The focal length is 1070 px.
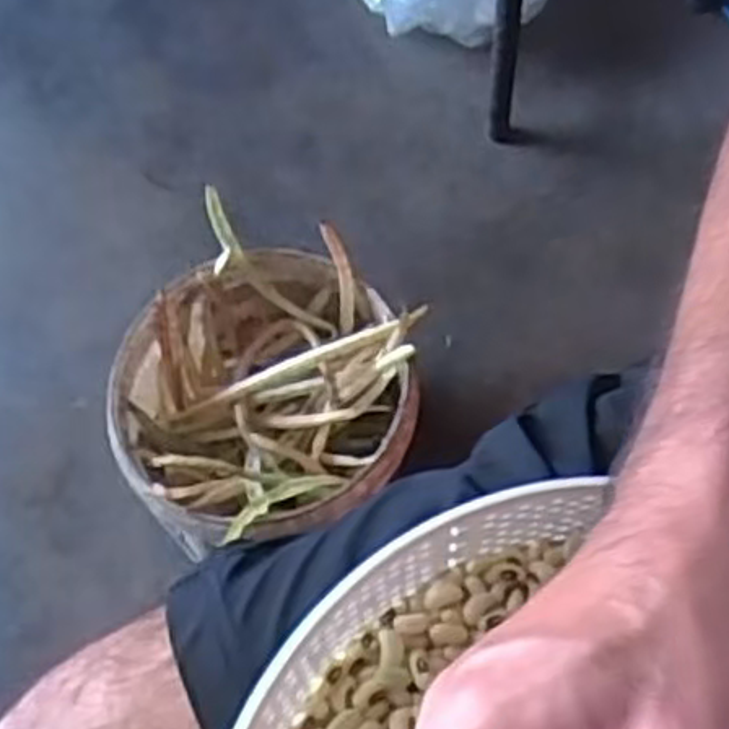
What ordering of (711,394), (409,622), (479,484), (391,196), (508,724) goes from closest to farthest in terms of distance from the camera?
1. (508,724)
2. (711,394)
3. (409,622)
4. (479,484)
5. (391,196)

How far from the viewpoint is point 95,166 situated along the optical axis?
1.05 meters

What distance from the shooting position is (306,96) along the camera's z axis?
3.549 ft

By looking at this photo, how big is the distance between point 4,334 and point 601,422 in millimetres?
675

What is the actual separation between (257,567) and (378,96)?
2.397 ft

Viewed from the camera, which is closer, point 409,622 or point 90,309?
point 409,622

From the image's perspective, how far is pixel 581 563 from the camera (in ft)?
0.91

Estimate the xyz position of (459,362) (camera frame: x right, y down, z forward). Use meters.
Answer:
(0.085, -0.003, 0.944)

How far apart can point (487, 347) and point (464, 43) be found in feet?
1.17

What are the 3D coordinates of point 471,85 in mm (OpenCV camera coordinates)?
(109, -288, 1076)

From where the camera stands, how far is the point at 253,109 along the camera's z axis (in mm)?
1087

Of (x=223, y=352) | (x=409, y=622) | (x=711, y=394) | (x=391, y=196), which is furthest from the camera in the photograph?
(x=391, y=196)

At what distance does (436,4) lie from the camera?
1033mm

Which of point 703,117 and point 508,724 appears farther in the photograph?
point 703,117

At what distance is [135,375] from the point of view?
2.613 feet

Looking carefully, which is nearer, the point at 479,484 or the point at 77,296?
the point at 479,484

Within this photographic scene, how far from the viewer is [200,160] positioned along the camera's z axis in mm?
1053

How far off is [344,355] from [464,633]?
417 mm

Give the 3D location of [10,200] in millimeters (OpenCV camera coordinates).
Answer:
(-325, -155, 1029)

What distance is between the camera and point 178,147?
1.06 meters

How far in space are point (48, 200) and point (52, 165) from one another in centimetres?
4.2

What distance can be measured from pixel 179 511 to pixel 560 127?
21.96 inches

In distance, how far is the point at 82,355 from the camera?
0.95 metres
